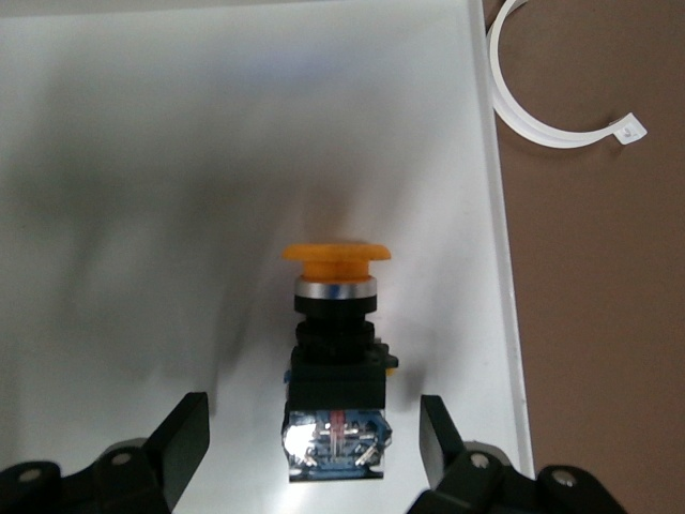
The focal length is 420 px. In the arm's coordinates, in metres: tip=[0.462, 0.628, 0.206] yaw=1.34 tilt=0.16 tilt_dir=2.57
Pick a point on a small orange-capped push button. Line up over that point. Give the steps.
Small orange-capped push button: pixel (329, 262)
Where the gripper would land: (317, 409)
Offset right in the image ≈ 0.005 m
Offset up in the image ≈ 0.058 m
Image right, in the arm's axes = (cos(yaw), sin(yaw)) = (cos(1.34), sin(1.34)) = (0.229, 0.973)
Image up, in the arm's axes = (-sin(yaw), cos(yaw)) = (-0.973, 0.229)
Move = offset right * image right + offset up * image up = 0.005 * (0.229, 0.973) + 0.058 * (-0.973, 0.229) = (-0.055, 0.018) m
New position = tip + move = (0.462, 0.628) + (-0.055, 0.018) = (0.407, 0.646) m
Length of the move = sqrt((-0.055)^2 + 0.018^2) = 0.058 m
Lined up before moving (within 0.02 m)? 0.058 >= 0.02, so no
